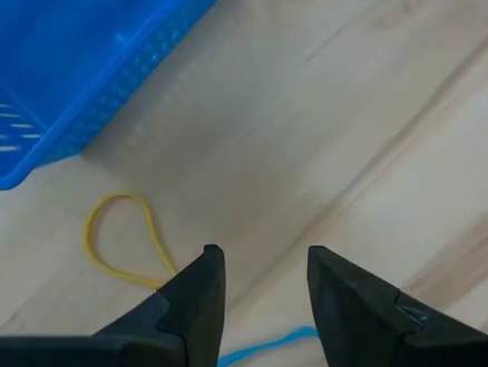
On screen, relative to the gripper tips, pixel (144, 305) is lower.
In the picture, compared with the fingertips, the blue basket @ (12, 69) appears higher.
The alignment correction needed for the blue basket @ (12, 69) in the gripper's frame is 12 cm left and 5 cm up.
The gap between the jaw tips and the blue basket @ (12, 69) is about 16 cm.
